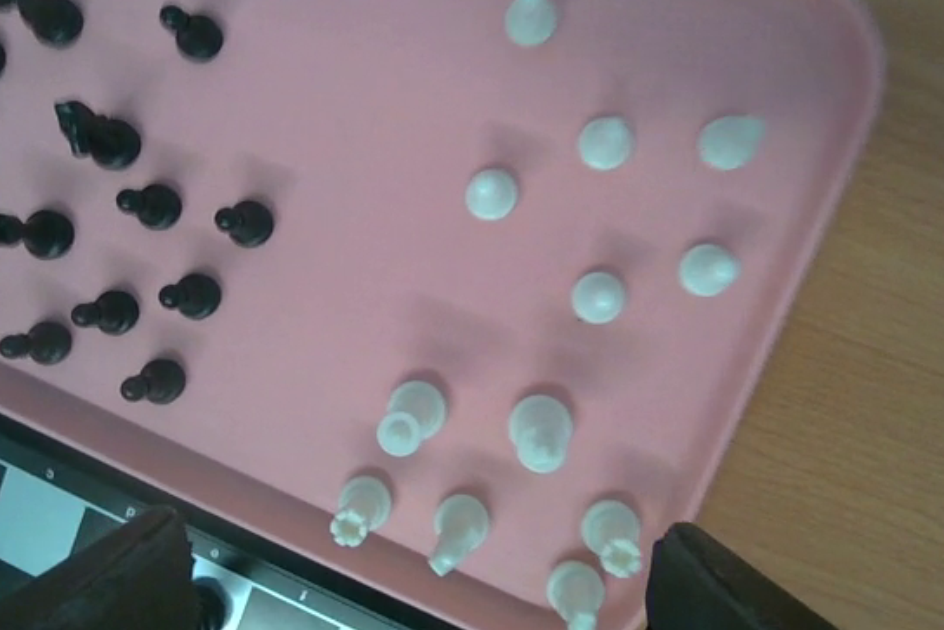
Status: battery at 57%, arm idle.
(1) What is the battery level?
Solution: 57%
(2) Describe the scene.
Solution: A pink tray on a wooden surface holds black chess pieces on the left and white ones toward the right. Part of a chessboard with a dark border shows at the bottom left. Two dark gripper fingers reach in from the bottom corners.
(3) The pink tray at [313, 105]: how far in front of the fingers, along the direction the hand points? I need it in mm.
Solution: Roughly 159 mm.
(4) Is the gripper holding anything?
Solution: No, nothing is visible between the two dark gripper fingers that would suggest it is holding an object.
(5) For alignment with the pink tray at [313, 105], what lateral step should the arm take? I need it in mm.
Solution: Left 39 mm.
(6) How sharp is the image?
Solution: The image is slightly soft and grainy, but the main objects are still easy to make out.
